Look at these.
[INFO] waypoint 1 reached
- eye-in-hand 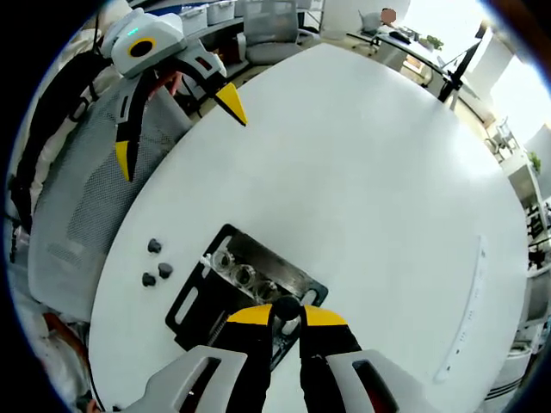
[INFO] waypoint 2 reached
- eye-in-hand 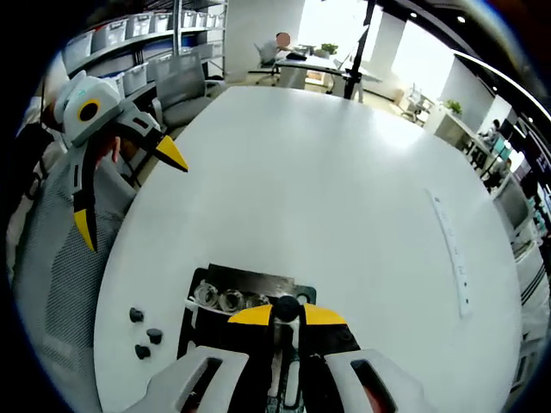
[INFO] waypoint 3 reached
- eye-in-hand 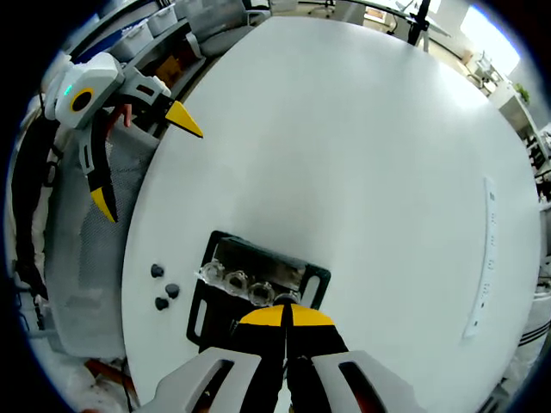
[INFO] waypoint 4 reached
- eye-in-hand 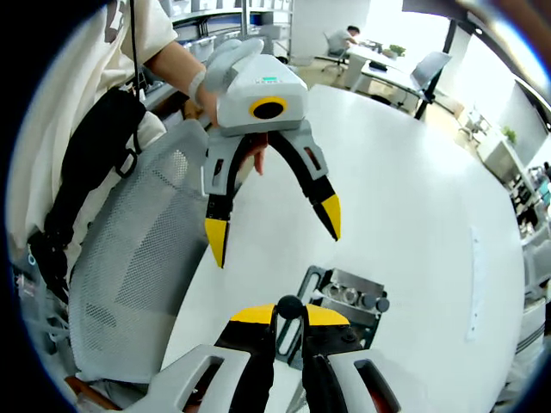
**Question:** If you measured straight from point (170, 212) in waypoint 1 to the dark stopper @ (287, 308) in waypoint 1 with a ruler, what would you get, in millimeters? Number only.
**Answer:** 194

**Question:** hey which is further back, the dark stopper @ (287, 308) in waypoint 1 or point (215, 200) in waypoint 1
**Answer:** point (215, 200) in waypoint 1

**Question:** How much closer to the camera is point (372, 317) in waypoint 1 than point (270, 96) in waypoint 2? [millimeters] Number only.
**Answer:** 324

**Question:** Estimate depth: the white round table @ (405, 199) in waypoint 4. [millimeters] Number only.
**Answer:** 335

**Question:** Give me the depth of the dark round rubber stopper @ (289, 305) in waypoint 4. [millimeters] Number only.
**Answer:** 119

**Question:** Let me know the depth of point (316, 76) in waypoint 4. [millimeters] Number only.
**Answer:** 2458

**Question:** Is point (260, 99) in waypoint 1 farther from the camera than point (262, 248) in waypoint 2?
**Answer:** yes

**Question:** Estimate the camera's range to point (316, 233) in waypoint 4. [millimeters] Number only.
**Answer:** 296

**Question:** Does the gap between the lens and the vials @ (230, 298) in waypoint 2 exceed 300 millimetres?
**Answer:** no

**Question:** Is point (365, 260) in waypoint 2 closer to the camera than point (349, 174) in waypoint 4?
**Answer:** yes

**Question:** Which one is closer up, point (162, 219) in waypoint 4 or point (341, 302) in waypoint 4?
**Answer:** point (341, 302) in waypoint 4

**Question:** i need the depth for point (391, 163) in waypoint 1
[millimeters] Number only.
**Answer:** 243

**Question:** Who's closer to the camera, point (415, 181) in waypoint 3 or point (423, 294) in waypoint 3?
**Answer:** point (423, 294) in waypoint 3

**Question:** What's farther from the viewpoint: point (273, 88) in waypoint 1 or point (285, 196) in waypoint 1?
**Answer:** point (273, 88) in waypoint 1

